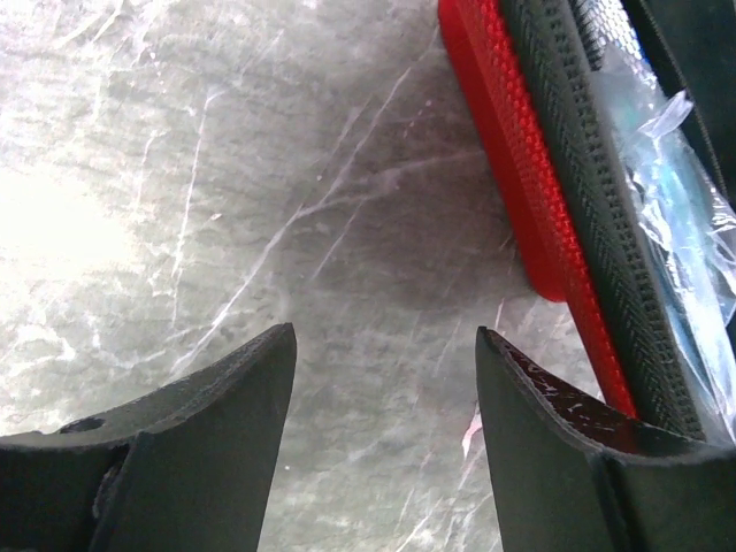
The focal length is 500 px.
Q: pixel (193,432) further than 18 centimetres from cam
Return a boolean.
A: False
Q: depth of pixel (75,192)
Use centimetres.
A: 23.8 centimetres
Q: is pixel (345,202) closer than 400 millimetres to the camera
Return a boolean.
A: True
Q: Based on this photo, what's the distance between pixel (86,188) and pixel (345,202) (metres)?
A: 0.131 metres
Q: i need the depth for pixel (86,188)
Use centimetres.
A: 24.0 centimetres
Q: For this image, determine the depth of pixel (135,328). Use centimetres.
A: 24.8 centimetres
